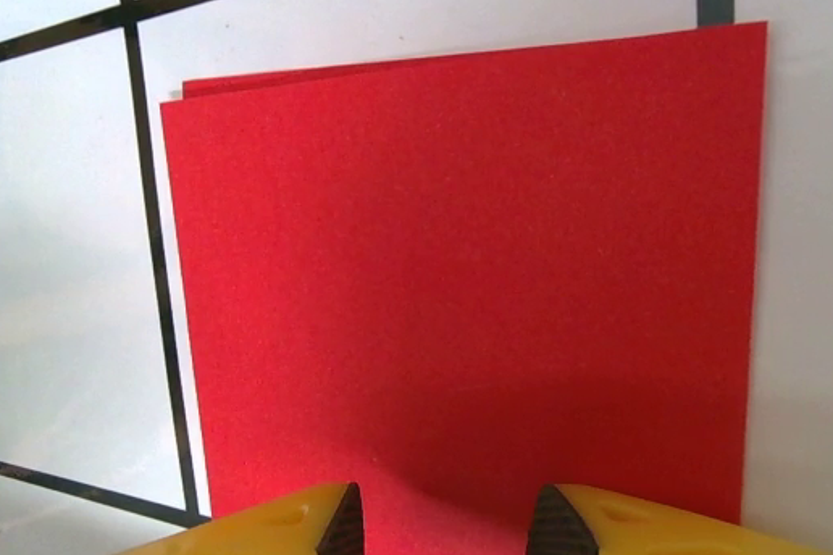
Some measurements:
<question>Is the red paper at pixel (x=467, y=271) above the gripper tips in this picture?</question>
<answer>yes</answer>
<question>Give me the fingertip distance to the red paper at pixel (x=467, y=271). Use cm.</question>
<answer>3.5</answer>
